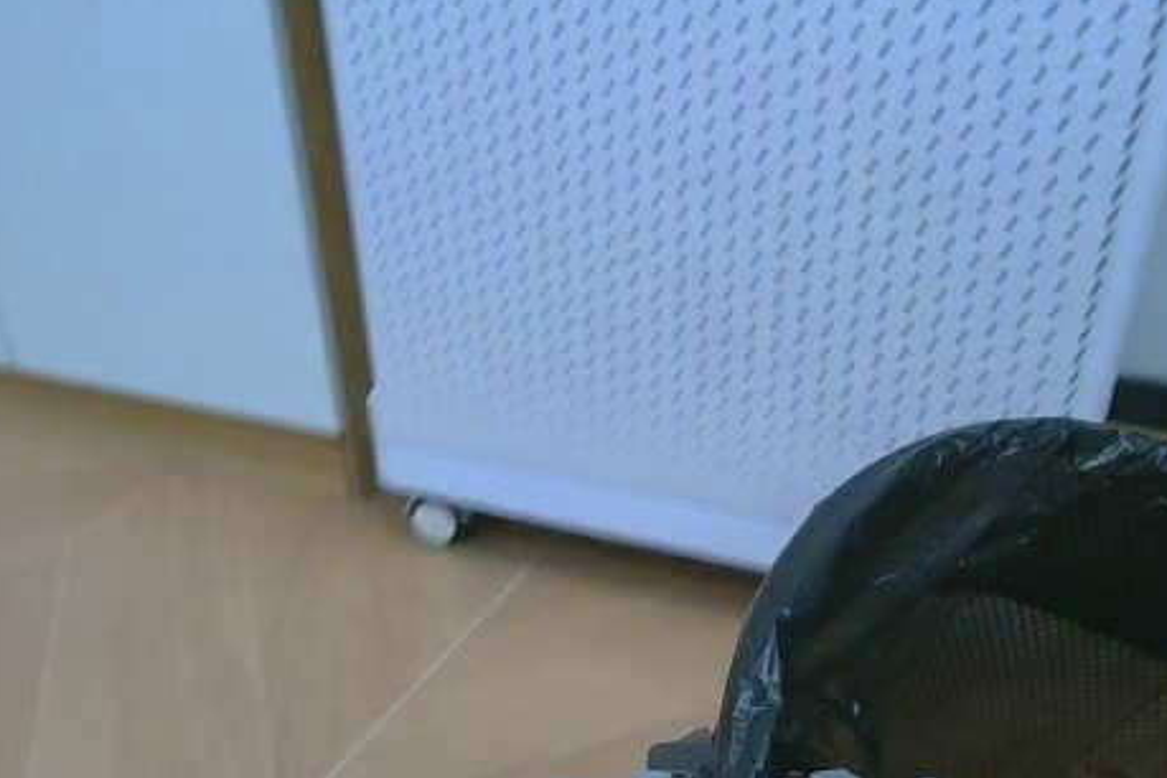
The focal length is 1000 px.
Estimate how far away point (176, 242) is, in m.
0.855
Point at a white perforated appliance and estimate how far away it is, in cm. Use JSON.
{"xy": [741, 199], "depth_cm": 63.4}
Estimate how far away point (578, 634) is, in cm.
78.3
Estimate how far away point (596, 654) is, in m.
0.762
